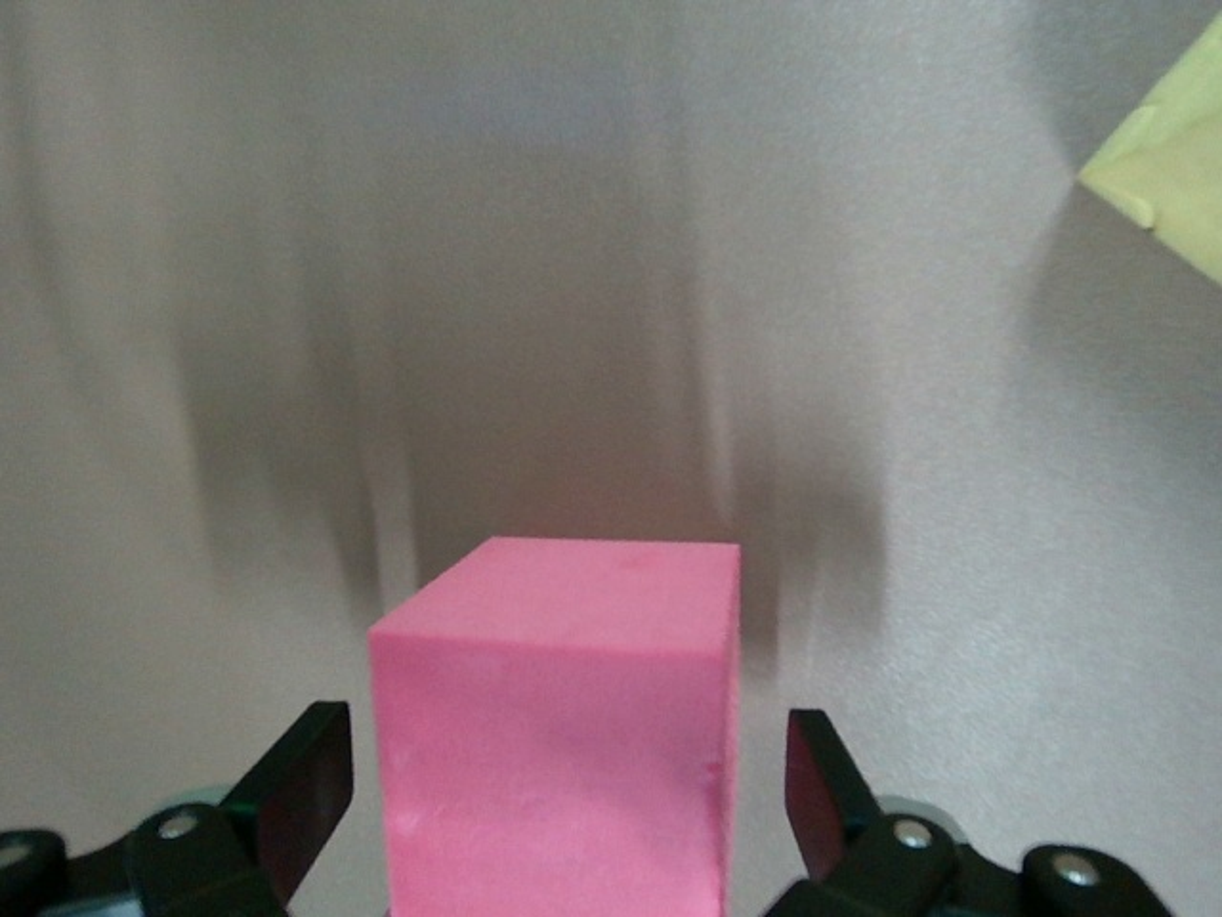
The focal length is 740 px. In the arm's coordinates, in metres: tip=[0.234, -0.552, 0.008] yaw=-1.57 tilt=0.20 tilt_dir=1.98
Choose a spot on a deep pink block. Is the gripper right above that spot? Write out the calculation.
Deep pink block: pixel (558, 677)
Where the gripper would land: (570, 746)
Gap right in the picture ≈ 0.012 m
Gap up in the picture ≈ 0.039 m
Picture right, in the arm's axes = (cos(yaw), sin(yaw)) = (cos(-1.57), sin(-1.57)) = (0.001, -1.000)
Picture up, in the arm's axes = (-sin(yaw), cos(yaw)) = (1.000, 0.001)
Move = gap right × picture right + gap up × picture up = 0.012 × (0.001, -1.000) + 0.039 × (1.000, 0.001) = (0.039, -0.012) m
New position = tip + move = (0.234, -0.552) + (0.039, -0.012) = (0.273, -0.564) m
Length of the move = √(0.039² + (-0.012)²) = 0.041 m
Lined up (within 0.02 m)? 0.041 ≥ 0.02, so no
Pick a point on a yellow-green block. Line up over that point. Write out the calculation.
Yellow-green block: pixel (1156, 170)
Where the gripper would land: (570, 746)
Gap right in the picture ≈ 0.105 m
Gap up in the picture ≈ 0.114 m
Picture right, in the arm's axes = (cos(yaw), sin(yaw)) = (cos(-1.57), sin(-1.57)) = (0.001, -1.000)
Picture up, in the arm's axes = (-sin(yaw), cos(yaw)) = (1.000, 0.001)
Move = gap right × picture right + gap up × picture up = 0.105 × (0.001, -1.000) + 0.114 × (1.000, 0.001) = (0.114, -0.105) m
New position = tip + move = (0.234, -0.552) + (0.114, -0.105) = (0.348, -0.657) m
Length of the move = √(0.114² + (-0.105)²) = 0.155 m
Lined up already (within 0.02 m)? 0.155 ≥ 0.02, so no
